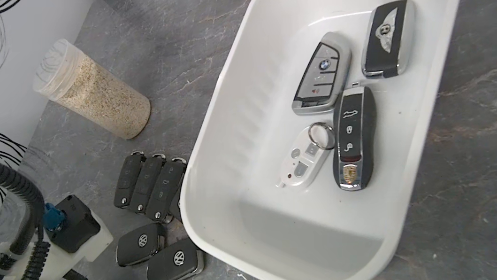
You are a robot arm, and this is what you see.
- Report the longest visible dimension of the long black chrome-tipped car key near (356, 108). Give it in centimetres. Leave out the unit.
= 7.9
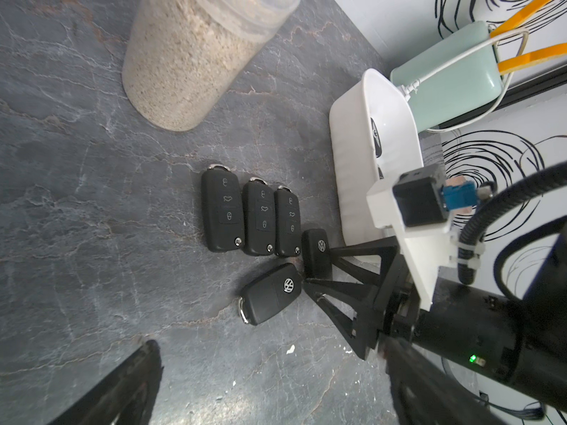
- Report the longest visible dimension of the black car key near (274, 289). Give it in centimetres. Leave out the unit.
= 6.6
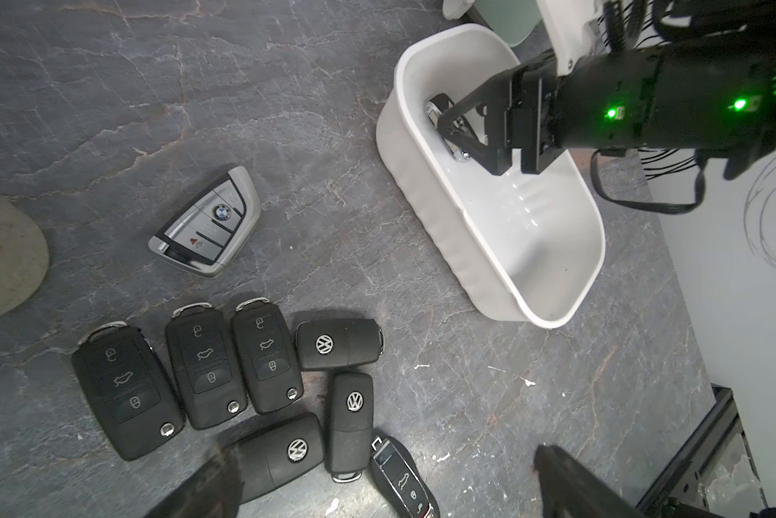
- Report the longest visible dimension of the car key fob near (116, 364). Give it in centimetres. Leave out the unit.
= 7.0
